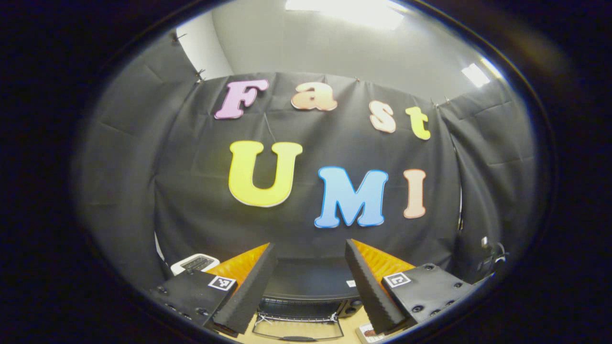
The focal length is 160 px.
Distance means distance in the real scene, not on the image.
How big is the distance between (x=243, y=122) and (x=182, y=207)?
0.628 meters

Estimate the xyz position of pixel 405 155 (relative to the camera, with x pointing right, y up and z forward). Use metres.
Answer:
(0.601, 0.131, 0.788)

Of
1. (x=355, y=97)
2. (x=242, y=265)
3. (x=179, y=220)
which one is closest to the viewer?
(x=242, y=265)

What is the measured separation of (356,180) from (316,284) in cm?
56.4

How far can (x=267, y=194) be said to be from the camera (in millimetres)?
668

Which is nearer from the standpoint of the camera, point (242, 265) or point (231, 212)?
point (242, 265)

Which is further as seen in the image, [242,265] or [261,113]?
[261,113]

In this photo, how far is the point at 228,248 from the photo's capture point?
1.967 feet

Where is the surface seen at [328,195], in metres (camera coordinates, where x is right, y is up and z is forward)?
(0.103, -0.107, 0.700)

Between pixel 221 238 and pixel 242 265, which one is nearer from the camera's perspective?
pixel 242 265

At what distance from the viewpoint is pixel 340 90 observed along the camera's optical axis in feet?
2.737

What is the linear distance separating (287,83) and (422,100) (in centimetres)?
118.9

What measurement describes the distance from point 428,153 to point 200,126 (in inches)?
58.90

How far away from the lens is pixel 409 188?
73.9cm

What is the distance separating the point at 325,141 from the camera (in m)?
0.765

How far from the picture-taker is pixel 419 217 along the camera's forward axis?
716mm

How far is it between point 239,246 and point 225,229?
0.116 metres

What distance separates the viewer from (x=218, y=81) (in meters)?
0.793

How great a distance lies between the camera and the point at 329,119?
2.594 ft

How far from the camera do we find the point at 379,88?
2.885ft

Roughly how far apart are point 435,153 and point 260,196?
3.941 ft

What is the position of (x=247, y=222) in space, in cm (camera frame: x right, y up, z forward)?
(-27.1, -24.8, 63.4)

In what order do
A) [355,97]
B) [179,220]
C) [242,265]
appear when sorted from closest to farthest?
[242,265], [179,220], [355,97]
